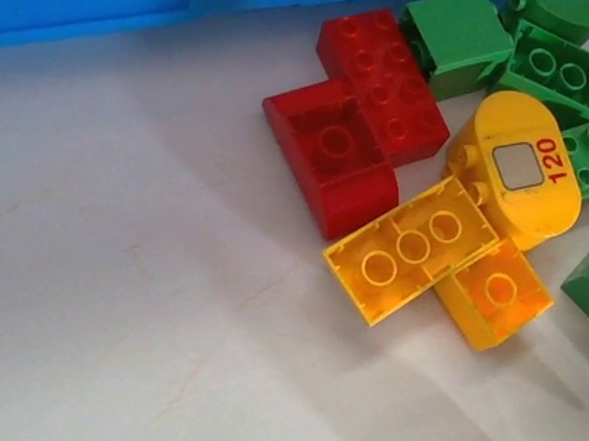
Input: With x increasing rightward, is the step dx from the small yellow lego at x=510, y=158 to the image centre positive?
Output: no
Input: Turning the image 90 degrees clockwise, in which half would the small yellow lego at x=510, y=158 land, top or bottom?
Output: bottom
